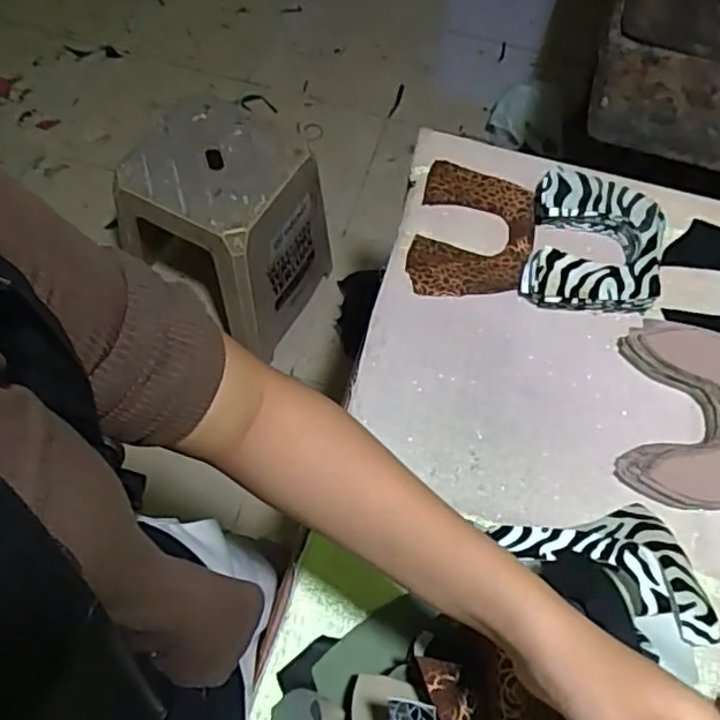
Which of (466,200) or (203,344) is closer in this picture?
(203,344)

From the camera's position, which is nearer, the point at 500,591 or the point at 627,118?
the point at 500,591

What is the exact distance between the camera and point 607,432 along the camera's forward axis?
631 millimetres

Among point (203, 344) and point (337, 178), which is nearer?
point (203, 344)

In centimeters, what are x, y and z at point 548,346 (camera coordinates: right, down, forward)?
(18.8, -1.3, 67.7)

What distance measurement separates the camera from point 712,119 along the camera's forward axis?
0.838 metres

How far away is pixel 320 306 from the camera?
1.487 metres

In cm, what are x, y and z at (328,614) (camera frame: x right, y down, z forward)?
(-2.6, 20.5, 54.5)

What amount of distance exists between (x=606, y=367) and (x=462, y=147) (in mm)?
303

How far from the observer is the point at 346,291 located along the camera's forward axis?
1.475m

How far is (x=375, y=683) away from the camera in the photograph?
0.480 meters

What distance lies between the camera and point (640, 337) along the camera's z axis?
654 mm

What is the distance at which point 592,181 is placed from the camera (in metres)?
0.717

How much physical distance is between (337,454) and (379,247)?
1219mm

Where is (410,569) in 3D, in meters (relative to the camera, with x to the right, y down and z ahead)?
(0.026, 0.108, 0.349)

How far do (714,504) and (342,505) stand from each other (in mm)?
391

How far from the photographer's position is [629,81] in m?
0.859

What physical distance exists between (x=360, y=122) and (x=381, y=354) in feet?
4.016

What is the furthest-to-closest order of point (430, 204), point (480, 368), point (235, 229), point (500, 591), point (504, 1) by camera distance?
1. point (504, 1)
2. point (235, 229)
3. point (430, 204)
4. point (480, 368)
5. point (500, 591)

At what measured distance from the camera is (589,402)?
2.119 ft

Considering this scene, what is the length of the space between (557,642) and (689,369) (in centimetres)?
41.5

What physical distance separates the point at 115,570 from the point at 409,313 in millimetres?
453

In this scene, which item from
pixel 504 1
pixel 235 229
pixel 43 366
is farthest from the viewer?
pixel 504 1
